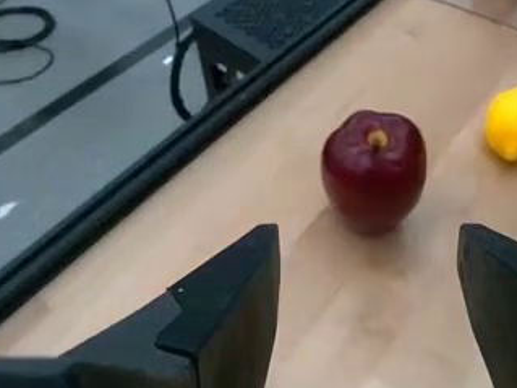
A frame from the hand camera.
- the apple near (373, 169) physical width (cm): 6.6
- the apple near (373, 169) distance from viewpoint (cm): 32.2
